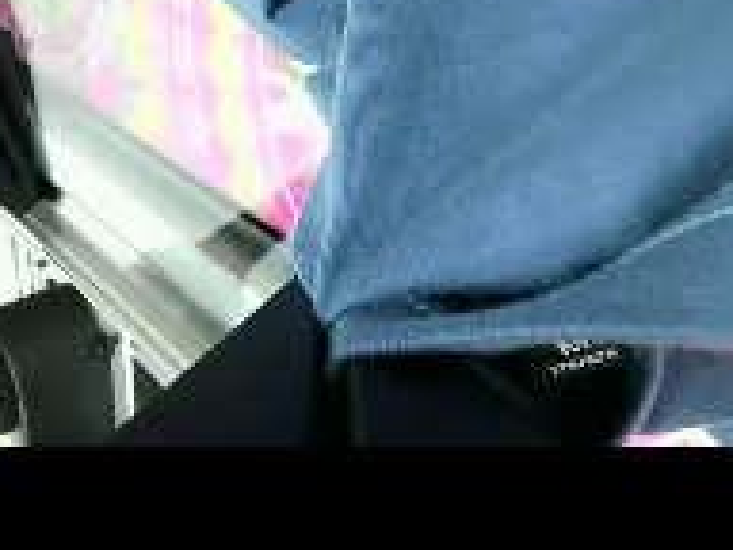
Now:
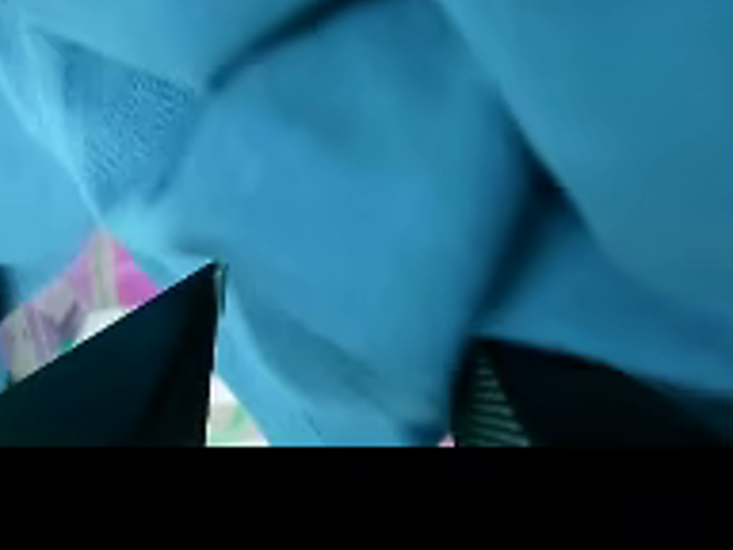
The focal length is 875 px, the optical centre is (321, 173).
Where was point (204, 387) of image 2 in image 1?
on the gripper
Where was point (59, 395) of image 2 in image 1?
on the gripper
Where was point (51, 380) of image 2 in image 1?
on the gripper
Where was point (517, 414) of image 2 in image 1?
on the gripper
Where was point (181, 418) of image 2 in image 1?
on the gripper
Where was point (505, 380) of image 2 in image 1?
on the gripper
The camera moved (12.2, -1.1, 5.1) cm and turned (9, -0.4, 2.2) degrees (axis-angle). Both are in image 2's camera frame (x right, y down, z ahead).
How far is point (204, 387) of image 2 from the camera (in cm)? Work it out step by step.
In image 1: it moves with the camera, so can't triangulate
Depth ≈ 18.0 cm
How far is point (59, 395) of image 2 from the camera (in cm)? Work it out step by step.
In image 1: it moves with the camera, so can't triangulate
Depth ≈ 13.0 cm
